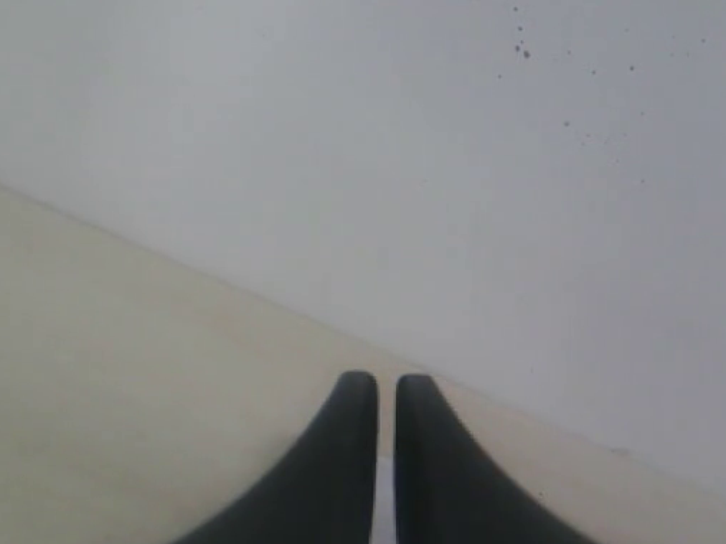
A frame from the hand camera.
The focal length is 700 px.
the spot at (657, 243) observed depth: 595 millimetres
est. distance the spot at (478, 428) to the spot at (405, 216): 200 millimetres
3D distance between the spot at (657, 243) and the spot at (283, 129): 331 millimetres
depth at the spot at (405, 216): 606 millimetres
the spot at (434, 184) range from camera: 592 millimetres
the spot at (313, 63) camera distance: 560 millimetres
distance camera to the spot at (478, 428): 627 millimetres
